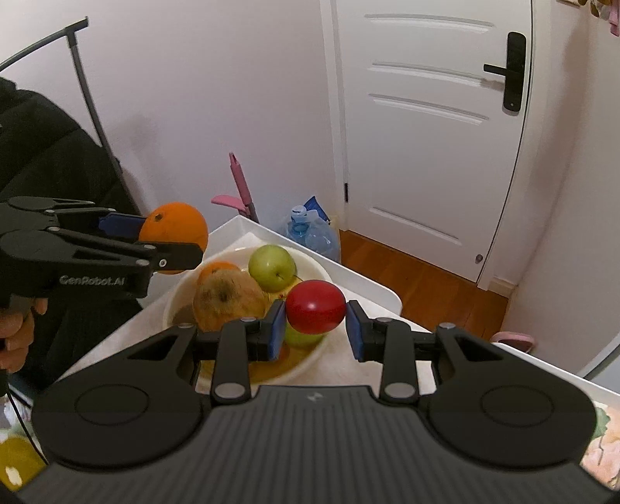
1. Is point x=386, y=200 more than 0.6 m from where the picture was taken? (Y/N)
Y
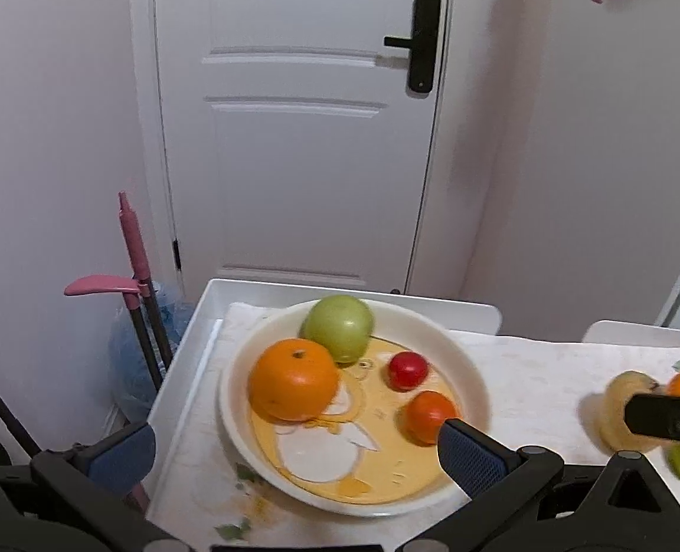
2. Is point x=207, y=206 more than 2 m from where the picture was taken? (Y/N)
N
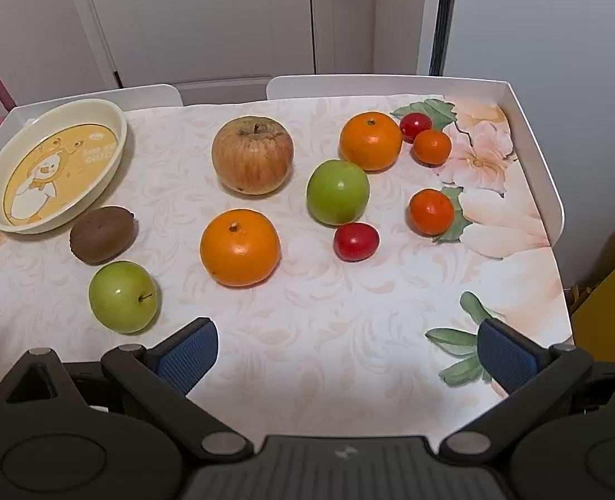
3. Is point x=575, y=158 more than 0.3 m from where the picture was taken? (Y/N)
Y
